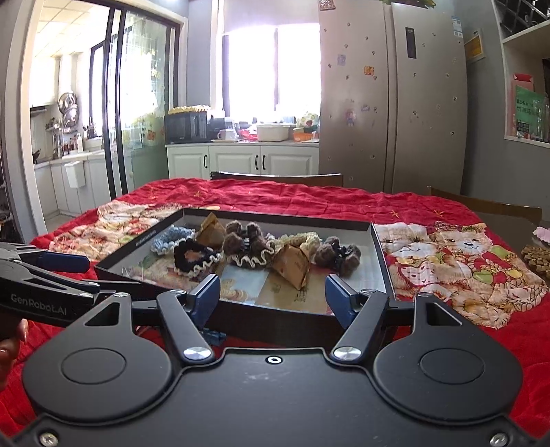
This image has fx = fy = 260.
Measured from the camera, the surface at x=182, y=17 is 190.1 cm away.
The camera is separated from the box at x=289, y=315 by 18.9 cm.
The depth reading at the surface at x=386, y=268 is 24.8 cm.
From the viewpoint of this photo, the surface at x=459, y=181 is 123.1 cm away.
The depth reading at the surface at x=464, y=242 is 36.0 cm.
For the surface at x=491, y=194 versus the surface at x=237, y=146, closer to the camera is the surface at x=491, y=194.
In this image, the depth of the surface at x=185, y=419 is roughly 3.5 cm.
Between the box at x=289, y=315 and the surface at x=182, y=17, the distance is 287.9 cm.
